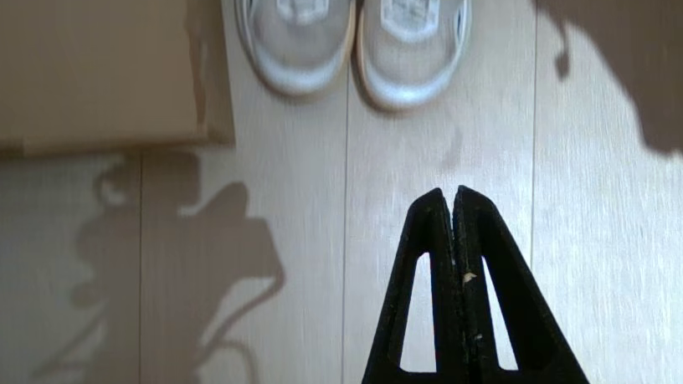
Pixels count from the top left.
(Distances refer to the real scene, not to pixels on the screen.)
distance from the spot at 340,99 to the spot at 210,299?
approx. 26.3 centimetres
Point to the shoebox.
35,28
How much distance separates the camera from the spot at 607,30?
approx. 62.5 centimetres
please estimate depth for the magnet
no magnet visible
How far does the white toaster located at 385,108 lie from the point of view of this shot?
white toaster not visible
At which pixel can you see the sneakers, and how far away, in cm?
345,13, 59.6 centimetres
